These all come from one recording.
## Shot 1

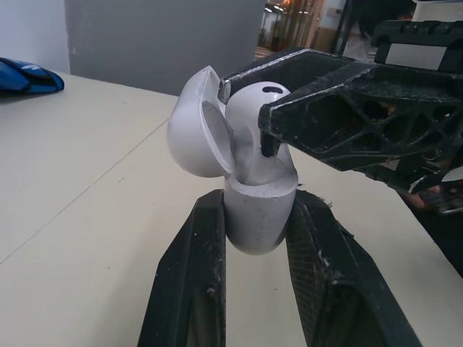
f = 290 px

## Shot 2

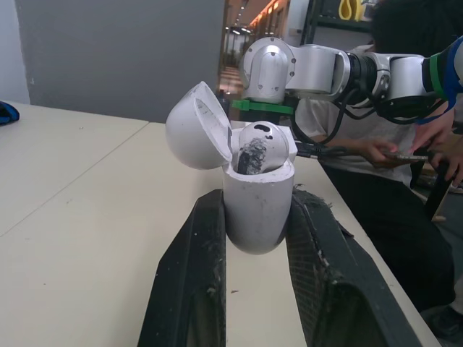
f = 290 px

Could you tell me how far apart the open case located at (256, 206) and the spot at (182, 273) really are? 25 mm
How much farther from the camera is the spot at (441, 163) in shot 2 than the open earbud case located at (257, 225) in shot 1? 899 mm
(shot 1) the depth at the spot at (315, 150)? 73 mm
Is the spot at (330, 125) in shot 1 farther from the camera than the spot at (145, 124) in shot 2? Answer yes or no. no
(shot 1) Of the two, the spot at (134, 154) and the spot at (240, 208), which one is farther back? the spot at (134, 154)
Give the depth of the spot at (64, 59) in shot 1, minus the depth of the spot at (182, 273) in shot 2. 743 mm
